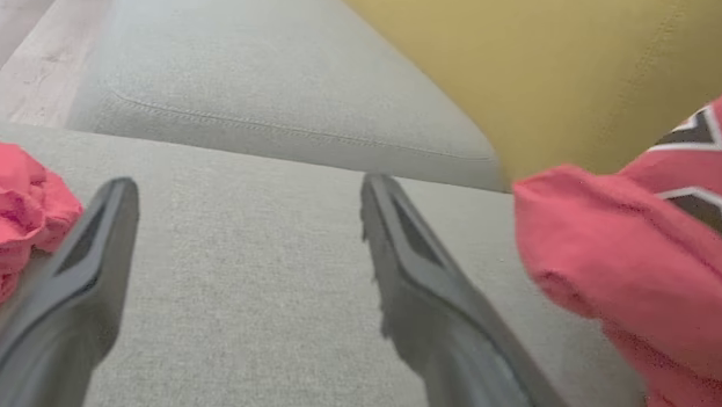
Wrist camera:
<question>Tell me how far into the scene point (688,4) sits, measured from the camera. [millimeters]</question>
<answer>675 millimeters.</answer>
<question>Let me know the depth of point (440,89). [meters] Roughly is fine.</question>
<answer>1.04 meters.</answer>
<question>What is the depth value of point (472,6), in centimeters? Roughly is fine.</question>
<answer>99 centimeters.</answer>
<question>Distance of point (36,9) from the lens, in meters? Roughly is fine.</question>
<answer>1.67 meters.</answer>
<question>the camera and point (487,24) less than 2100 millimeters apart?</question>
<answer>Yep.</answer>
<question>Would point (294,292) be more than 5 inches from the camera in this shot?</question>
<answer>Yep.</answer>
